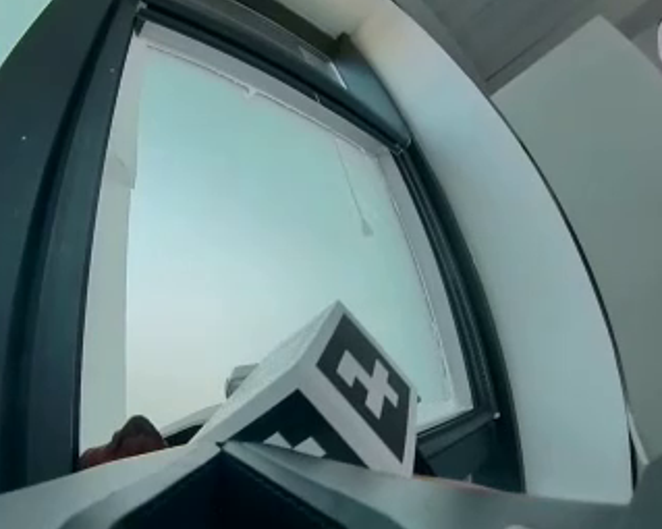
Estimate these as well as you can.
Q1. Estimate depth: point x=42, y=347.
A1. By my estimate, point x=42, y=347 is 5.5 inches from the camera.

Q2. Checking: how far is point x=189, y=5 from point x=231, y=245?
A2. A string stretched from point x=189, y=5 to point x=231, y=245 would measure 19.8 inches.

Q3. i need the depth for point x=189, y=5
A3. The camera sees point x=189, y=5 at a depth of 19.1 inches.

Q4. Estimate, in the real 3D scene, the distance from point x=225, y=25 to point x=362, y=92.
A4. In the real scene, point x=225, y=25 and point x=362, y=92 are separated by 31.8 inches, point to point.

